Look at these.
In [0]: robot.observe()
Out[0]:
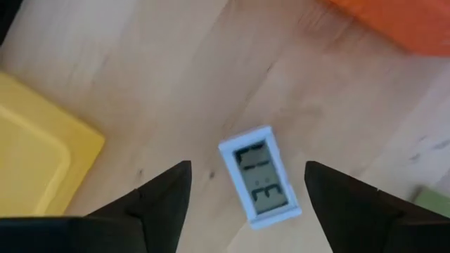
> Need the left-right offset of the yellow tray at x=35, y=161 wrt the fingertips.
left: 14.8 cm
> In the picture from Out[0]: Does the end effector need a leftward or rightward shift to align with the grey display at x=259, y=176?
right
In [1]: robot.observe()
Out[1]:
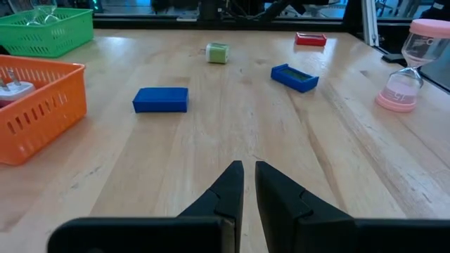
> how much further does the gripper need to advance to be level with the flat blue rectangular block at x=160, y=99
16.4 cm
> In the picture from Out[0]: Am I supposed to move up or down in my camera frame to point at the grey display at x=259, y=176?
down
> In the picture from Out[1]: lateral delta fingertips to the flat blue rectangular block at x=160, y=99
left: 8.8 cm
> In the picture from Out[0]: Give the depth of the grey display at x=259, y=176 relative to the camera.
14.9 cm
